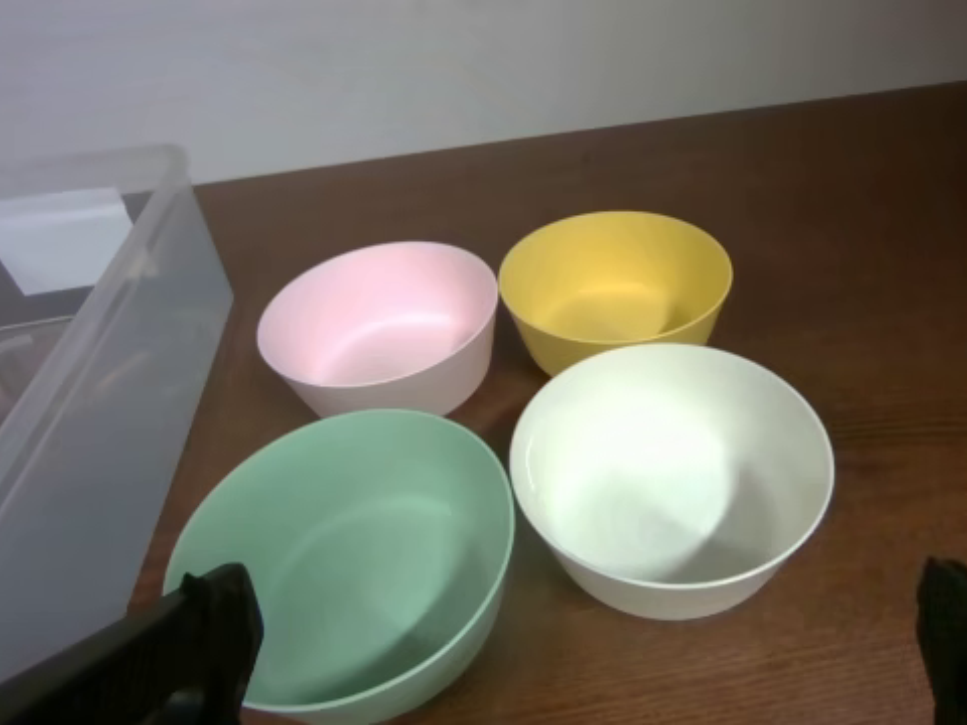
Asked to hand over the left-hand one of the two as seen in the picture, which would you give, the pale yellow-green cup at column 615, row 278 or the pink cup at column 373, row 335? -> the pink cup
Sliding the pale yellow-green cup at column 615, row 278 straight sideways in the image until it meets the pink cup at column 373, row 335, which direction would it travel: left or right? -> left
